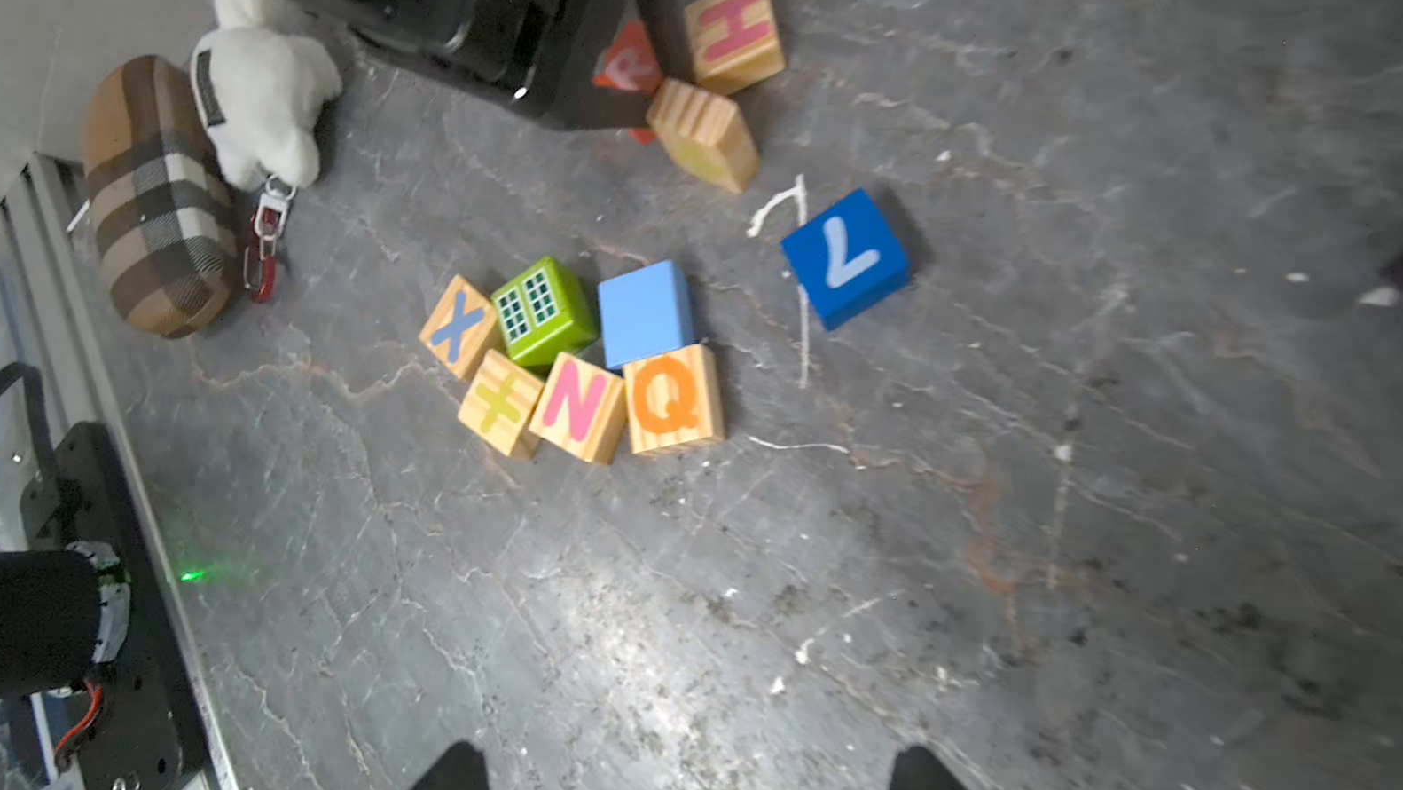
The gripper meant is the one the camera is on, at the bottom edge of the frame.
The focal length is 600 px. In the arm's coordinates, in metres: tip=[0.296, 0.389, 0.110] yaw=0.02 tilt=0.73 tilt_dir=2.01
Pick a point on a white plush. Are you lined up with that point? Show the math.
White plush: at (263, 90)
Going straight down, the gripper lands at: (805, 665)
Offset right in the picture ≈ -0.235 m
Offset up in the picture ≈ 0.222 m
Picture right, in the arm's axes = (cos(yaw), sin(yaw)) = (cos(0.02), sin(0.02)) = (1.000, 0.020)
Picture up, in the arm's axes = (-sin(yaw), cos(yaw)) = (-0.020, 1.000)
Move = offset right · picture right + offset up · picture up = -0.235 · (1.000, 0.020) + 0.222 · (-0.020, 1.000) = (-0.239, 0.217) m
Goal = tip + move = (0.296, 0.389) + (-0.239, 0.217) = (0.057, 0.606) m
Distance to move = √((-0.239)² + 0.217²) = 0.323 m
Lined up (within 0.02 m)? 0.323 ≥ 0.02, so no
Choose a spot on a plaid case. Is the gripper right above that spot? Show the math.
Plaid case: at (152, 201)
Going straight down, the gripper lands at: (805, 665)
Offset right in the picture ≈ -0.306 m
Offset up in the picture ≈ 0.185 m
Picture right, in the arm's axes = (cos(yaw), sin(yaw)) = (cos(0.02), sin(0.02)) = (1.000, 0.020)
Picture up, in the arm's axes = (-sin(yaw), cos(yaw)) = (-0.020, 1.000)
Move = offset right · picture right + offset up · picture up = -0.306 · (1.000, 0.020) + 0.185 · (-0.020, 1.000) = (-0.310, 0.179) m
Goal = tip + move = (0.296, 0.389) + (-0.310, 0.179) = (-0.014, 0.568) m
Distance to move = √((-0.310)² + 0.179²) = 0.358 m
Lined up (within 0.02 m)? 0.358 ≥ 0.02, so no
